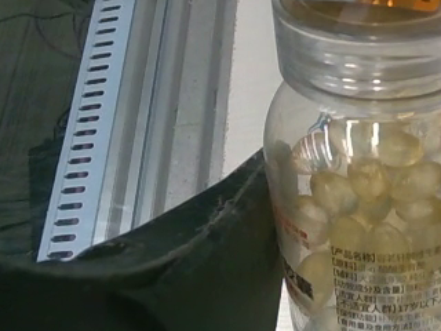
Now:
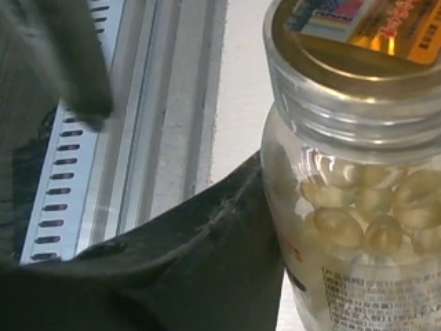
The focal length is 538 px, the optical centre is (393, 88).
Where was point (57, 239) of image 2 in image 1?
[72, 237]
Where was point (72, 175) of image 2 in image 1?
[86, 174]
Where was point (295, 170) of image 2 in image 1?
moved
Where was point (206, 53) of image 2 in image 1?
[216, 51]
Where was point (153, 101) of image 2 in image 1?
[165, 99]
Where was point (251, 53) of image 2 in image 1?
[262, 50]
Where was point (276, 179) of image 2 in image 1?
on the gripper
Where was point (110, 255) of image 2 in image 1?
on the gripper
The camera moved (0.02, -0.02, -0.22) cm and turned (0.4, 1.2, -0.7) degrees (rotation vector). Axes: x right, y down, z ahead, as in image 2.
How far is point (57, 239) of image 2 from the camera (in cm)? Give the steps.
Match in image 1: (72, 237)
Lens distortion: too large to triangulate
Depth ~ 36.0 cm
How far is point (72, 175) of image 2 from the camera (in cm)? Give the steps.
Match in image 1: (86, 174)
Lens distortion: small
Corrected for the turn = (86, 174) rotated by (-0.4, -1.2, 0.7) degrees = (69, 175)
Parallax in x = 69 - 72 = -3 px, too small to triangulate
Depth ~ 38.0 cm
